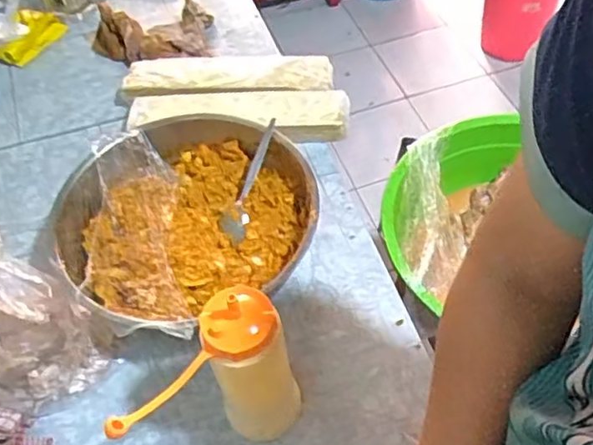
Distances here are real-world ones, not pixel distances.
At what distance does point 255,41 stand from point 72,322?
54.3cm

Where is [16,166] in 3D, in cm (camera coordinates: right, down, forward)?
(-38.3, -7.7, 88.1)

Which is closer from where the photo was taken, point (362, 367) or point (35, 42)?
point (362, 367)

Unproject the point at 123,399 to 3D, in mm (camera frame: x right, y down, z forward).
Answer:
(-184, 190, 671)

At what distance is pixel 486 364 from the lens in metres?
0.411

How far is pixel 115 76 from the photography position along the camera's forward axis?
99.3cm

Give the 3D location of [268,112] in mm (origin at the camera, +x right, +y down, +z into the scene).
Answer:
(-37, -153, 869)

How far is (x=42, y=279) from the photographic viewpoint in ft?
2.189

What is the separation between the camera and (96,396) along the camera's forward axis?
26.29 inches

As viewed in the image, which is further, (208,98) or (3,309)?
(208,98)

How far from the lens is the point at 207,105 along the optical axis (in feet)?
2.917

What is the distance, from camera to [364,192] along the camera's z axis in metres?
1.797

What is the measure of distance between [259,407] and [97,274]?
219 millimetres

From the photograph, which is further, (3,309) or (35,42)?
(35,42)

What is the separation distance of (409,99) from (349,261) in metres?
1.403

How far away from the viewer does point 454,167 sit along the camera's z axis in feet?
3.374

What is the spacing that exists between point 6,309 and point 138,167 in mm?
218

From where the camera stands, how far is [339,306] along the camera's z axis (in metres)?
0.721

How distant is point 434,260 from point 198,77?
0.435 metres

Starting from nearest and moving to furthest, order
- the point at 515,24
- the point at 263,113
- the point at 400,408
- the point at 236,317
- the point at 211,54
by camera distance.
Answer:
the point at 236,317 → the point at 400,408 → the point at 263,113 → the point at 211,54 → the point at 515,24

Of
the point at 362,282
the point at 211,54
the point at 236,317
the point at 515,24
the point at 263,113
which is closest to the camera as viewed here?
the point at 236,317

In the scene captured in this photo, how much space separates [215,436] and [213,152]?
353 millimetres

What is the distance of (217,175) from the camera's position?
2.582 ft
